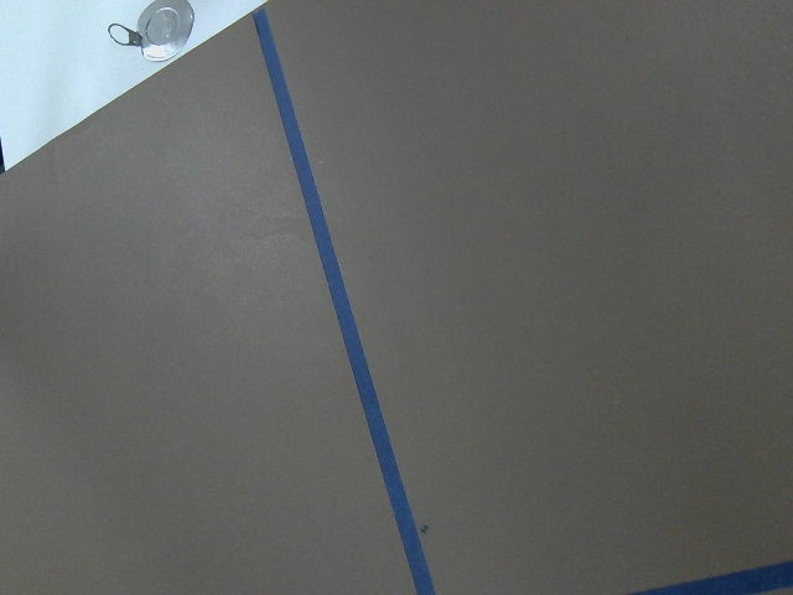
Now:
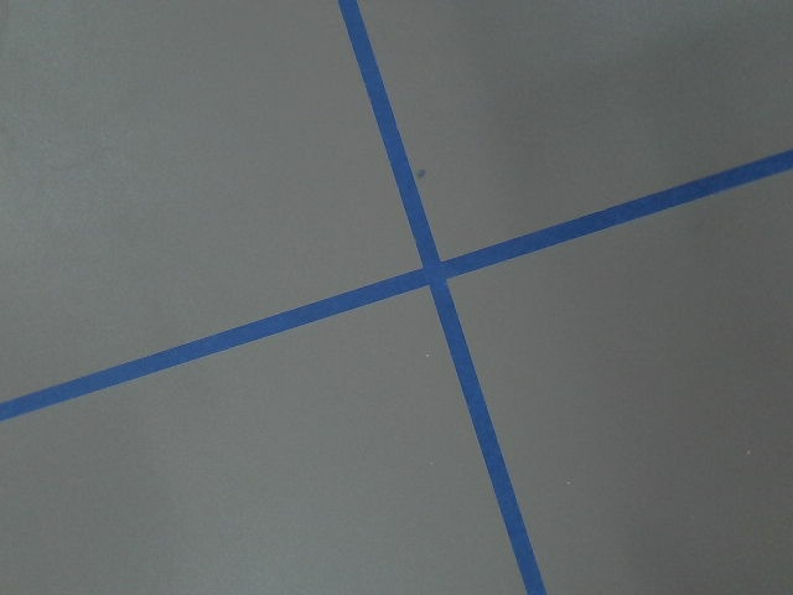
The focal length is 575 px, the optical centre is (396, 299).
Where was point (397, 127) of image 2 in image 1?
[404, 470]
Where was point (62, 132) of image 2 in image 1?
[133, 453]
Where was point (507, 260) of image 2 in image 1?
out of view
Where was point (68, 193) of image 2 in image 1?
[136, 509]
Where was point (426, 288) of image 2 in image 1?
out of view
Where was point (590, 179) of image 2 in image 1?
[613, 547]
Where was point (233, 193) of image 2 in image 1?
[260, 524]
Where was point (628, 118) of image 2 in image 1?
[655, 478]
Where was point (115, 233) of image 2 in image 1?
[169, 550]
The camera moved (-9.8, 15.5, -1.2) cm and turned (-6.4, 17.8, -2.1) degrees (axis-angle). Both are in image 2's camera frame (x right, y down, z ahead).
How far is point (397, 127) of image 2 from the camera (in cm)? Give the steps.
In image 1: (404, 470)
Lens distortion: small
Without the rotation = (404, 470) rotated by (6.4, -17.8, 2.1) degrees = (217, 405)
Shift in y = 405 - 127 = 278 px
Pixels from centre = 405 - 299 = 106 px
Depth = (focal length × move down - pixels from centre × move ahead) / shift = (575 × 15.5 - 106 × (-1.2)) / 278 = (8912.5 - (-127.2)) / 278 = 9039.7 / 278 = 32.5 cm
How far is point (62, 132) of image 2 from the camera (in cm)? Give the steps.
In image 1: (133, 453)
Lens distortion: small
Without the rotation = (133, 453) rotated by (6.4, -17.8, 2.1) degrees = (-123, 397)
Shift in y = 397 - 132 = 265 px
Pixels from centre = 397 - 299 = 98 px
Depth = (focal length × move down - pixels from centre × move ahead) / shift = (575 × 15.5 - 98 × (-1.2)) / 265 = (8912.5 - (-117.6)) / 265 = 9030.1 / 265 = 34.1 cm
